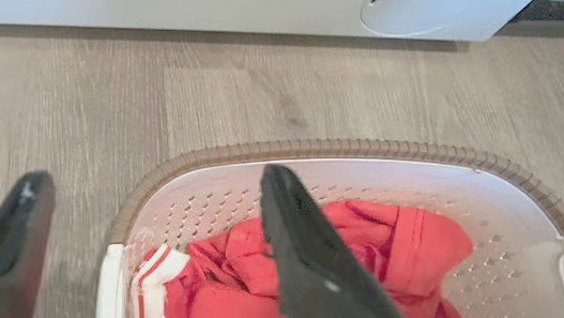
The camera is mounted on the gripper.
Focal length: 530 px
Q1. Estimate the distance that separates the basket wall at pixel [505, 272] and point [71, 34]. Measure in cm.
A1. Somewhere around 41.1 cm.

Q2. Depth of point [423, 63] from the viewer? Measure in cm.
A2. It's 59.9 cm away.

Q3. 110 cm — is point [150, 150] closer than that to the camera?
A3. Yes

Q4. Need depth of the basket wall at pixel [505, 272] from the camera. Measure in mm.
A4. I'd estimate 399 mm.

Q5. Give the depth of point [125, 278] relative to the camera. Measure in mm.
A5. It's about 280 mm away.

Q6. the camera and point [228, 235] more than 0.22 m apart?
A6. Yes

